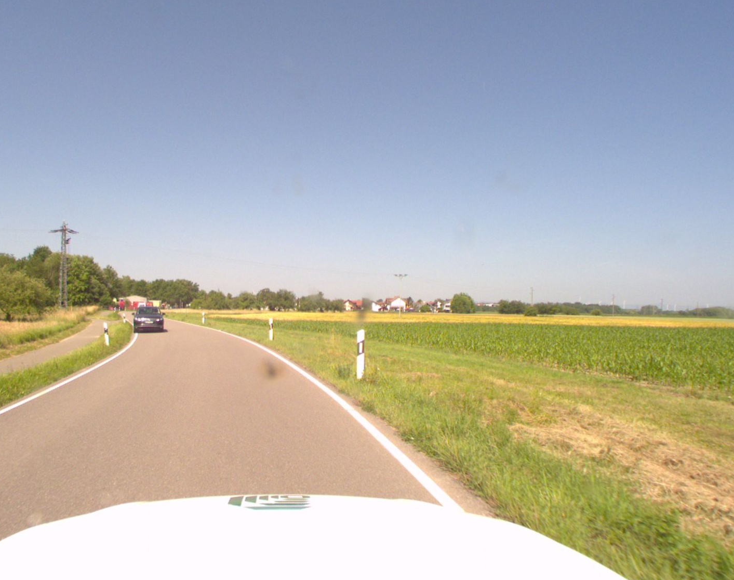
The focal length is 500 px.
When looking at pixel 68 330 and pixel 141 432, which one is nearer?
pixel 141 432

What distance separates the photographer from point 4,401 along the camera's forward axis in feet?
25.4

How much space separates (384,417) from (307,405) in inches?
56.9

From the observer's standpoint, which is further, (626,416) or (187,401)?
(626,416)

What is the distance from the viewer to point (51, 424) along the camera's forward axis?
6015mm

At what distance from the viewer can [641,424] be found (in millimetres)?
10099

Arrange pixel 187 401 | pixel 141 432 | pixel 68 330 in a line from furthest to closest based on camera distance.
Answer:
pixel 68 330 > pixel 187 401 > pixel 141 432

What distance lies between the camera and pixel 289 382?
9898 mm

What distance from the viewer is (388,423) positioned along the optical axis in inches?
259

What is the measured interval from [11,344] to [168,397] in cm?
1681

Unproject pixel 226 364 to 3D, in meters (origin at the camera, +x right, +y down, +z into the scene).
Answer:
(-3.89, 1.98, 13.10)

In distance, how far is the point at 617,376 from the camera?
62.8 ft

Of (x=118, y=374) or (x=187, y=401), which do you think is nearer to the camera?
(x=187, y=401)

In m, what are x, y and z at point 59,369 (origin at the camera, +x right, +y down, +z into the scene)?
(-7.80, 1.99, 11.42)

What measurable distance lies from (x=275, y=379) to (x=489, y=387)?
5069 millimetres

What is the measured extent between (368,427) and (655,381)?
14.1 metres

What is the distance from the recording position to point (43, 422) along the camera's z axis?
615 cm

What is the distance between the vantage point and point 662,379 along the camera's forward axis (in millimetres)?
16885

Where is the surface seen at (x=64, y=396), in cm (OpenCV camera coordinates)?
(-552, 191, 822)

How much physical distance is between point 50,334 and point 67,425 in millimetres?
25873

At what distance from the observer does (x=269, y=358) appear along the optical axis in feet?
48.1

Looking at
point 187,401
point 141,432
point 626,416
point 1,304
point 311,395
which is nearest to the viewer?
point 141,432

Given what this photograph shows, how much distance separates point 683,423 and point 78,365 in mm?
13903
